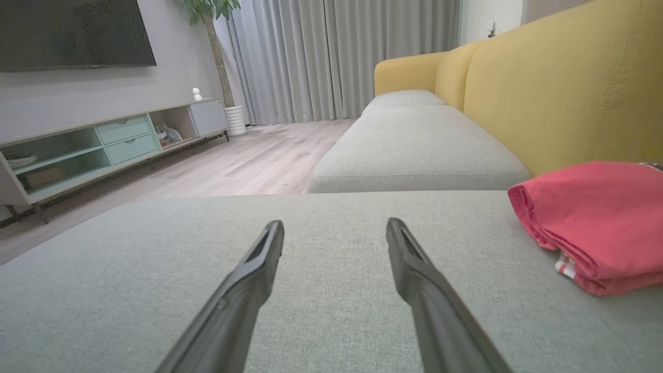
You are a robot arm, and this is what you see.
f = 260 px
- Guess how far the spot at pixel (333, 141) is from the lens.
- 240.5 centimetres.
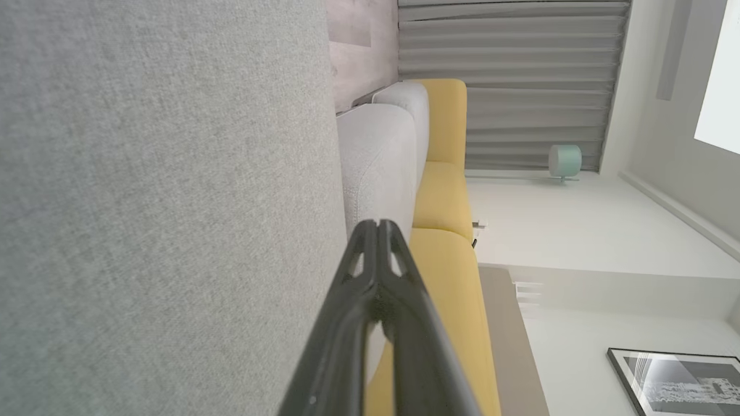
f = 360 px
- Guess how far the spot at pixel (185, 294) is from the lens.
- 15.0 centimetres.
